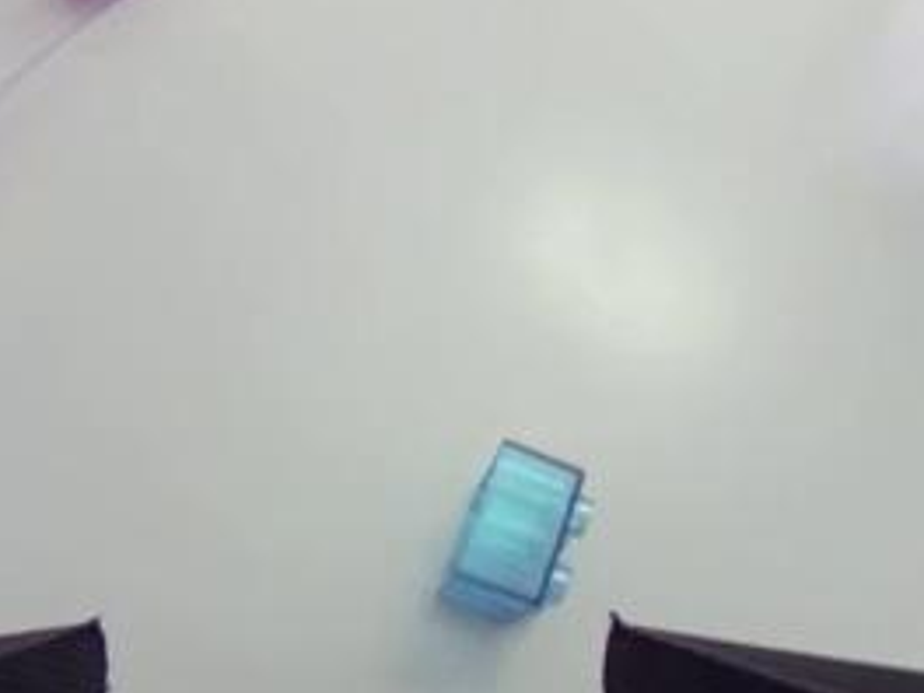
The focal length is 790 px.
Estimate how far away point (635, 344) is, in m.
0.207
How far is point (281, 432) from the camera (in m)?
0.200
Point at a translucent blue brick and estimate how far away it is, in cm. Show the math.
Location: (512, 526)
Edges: (466, 518), (560, 556)
Size in pixels = √((560 - 466)² + (556 - 518)²) = 101 px
Actual size ≈ 2.2 cm
Depth = focal length × actual size / size in pixels = 790 × 2.2 / 101 = 17.2 cm
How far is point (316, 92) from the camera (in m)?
0.237
